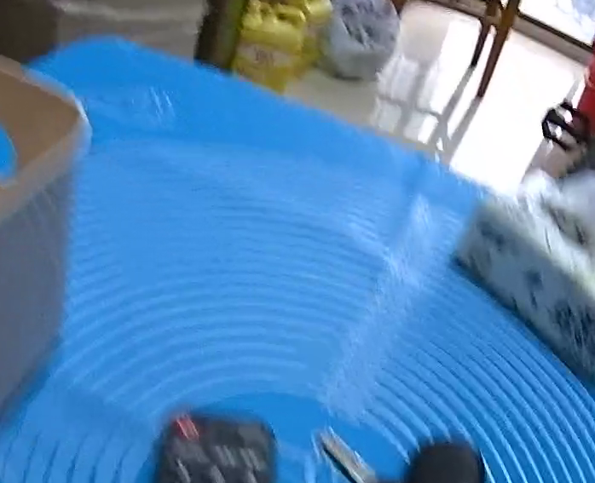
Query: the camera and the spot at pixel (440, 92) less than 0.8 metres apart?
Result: No
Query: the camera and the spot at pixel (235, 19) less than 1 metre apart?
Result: No
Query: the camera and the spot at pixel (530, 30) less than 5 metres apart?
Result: Yes
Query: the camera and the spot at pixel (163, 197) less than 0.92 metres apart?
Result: Yes
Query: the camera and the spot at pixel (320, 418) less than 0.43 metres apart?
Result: Yes
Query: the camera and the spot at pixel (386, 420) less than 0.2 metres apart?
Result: No
